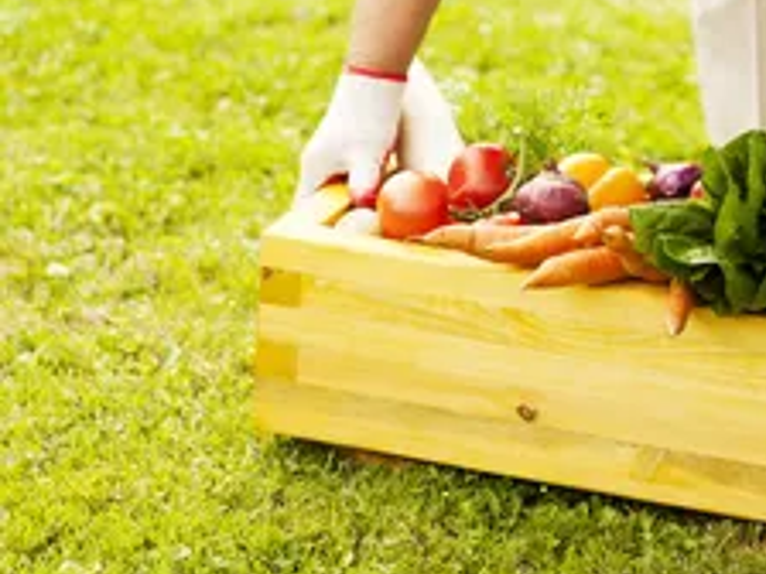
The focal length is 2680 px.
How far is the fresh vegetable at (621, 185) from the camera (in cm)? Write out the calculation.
Edges: (587, 193), (648, 194)
Physical size: about 6.8 cm
Apparent size = sqrt((648 - 587)^2 + (194 - 193)^2) = 61 px
Distance from the camera = focal length * physical size / apparent size = 2680 * 6.8 / 61 = 298.8 cm
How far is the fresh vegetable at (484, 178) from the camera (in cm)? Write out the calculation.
Edges: (480, 142), (480, 212)
Physical size: about 8.0 cm
Apparent size = 212 - 142 = 70 px
Distance from the camera = focal length * physical size / apparent size = 2680 * 8.0 / 70 = 306.3 cm
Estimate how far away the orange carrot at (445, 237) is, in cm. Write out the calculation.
Edges: (423, 233), (473, 242)
Physical size: about 5.5 cm
Apparent size = sqrt((473 - 423)^2 + (242 - 233)^2) = 51 px
Distance from the camera = focal length * physical size / apparent size = 2680 * 5.5 / 51 = 289.0 cm
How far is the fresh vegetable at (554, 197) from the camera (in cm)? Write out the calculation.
Edges: (510, 202), (588, 202)
Physical size: about 8.6 cm
Apparent size = 588 - 510 = 78 px
Distance from the camera = focal length * physical size / apparent size = 2680 * 8.6 / 78 = 295.5 cm
